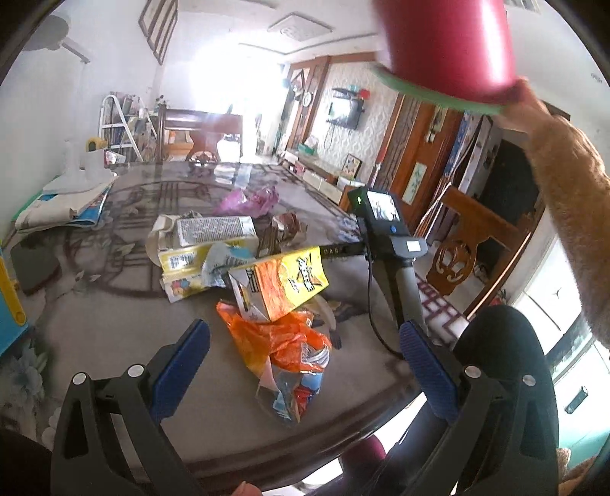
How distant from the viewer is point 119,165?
0.563m

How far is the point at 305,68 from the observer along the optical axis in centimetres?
366.2

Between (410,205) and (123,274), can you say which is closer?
(123,274)

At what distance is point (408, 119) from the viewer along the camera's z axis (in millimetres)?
2143

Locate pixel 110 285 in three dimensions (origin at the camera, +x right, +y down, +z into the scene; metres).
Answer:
(-0.246, 0.035, 0.220)

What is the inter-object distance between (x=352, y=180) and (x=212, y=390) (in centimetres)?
303.2

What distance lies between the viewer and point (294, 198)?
24.61 inches

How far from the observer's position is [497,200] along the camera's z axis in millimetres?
2730

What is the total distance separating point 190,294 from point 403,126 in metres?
2.790

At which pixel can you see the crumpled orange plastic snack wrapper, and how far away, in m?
[278, 343], 0.177 m

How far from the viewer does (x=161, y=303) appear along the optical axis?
0.231 metres

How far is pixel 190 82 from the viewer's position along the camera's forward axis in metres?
2.483

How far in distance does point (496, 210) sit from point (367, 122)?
2445mm

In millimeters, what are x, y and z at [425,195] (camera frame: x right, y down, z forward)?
(1297, -661, 2236)

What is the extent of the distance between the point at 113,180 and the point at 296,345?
0.572 metres

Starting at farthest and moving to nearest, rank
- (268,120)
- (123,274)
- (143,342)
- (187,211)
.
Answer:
(268,120), (187,211), (123,274), (143,342)

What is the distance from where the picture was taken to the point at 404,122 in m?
2.193

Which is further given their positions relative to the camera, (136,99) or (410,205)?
(410,205)
